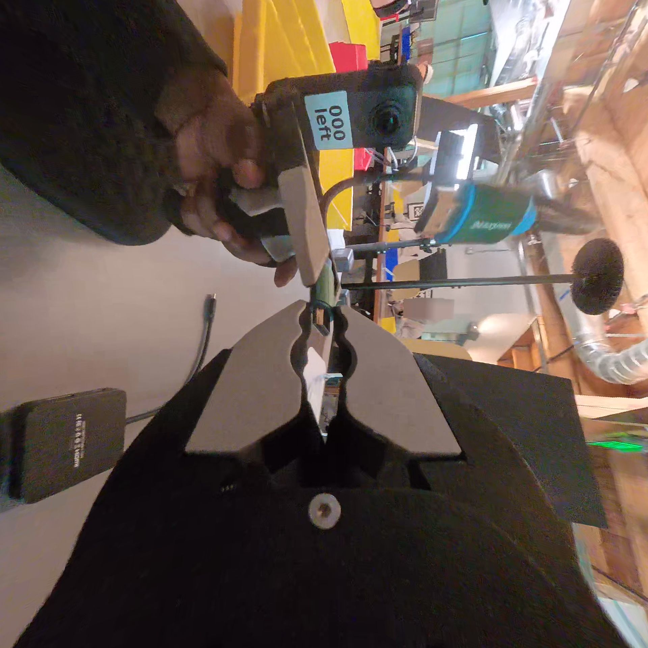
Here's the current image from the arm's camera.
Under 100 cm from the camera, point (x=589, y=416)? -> No
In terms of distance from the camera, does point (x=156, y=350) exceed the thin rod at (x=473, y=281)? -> No
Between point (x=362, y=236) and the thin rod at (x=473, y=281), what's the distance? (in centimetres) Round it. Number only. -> 143
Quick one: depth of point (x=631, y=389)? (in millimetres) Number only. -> 2924
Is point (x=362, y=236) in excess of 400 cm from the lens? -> No
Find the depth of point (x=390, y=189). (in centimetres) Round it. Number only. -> 284
